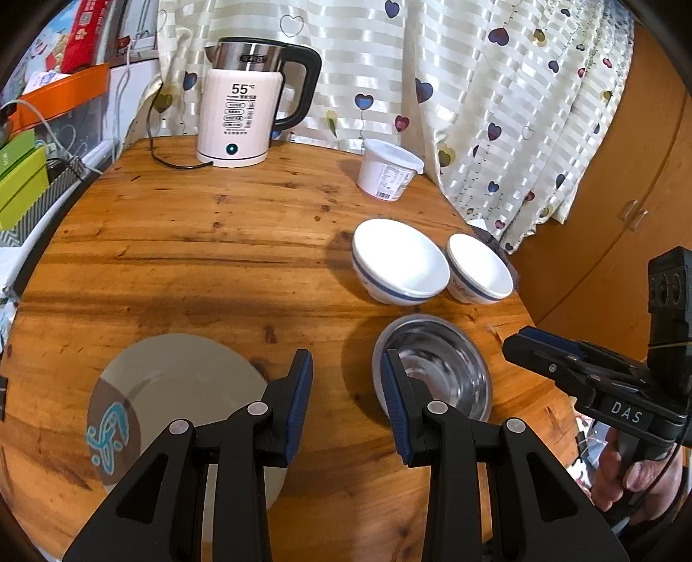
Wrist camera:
Input: If I drew a straight line from the surface at (441,225) to the surface at (205,397), how long would it be?
[A] 6.1 inches
[B] 33.5 inches
[C] 19.0 inches
[D] 10.8 inches
Output: C
Input: Which is closest to the camera between the surface at (274,298) and the surface at (417,86)?
[A] the surface at (417,86)
[B] the surface at (274,298)
Output: B
Input: Is the separation between the surface at (317,327) and the camera under 20 inches?
[A] No
[B] Yes
Output: B
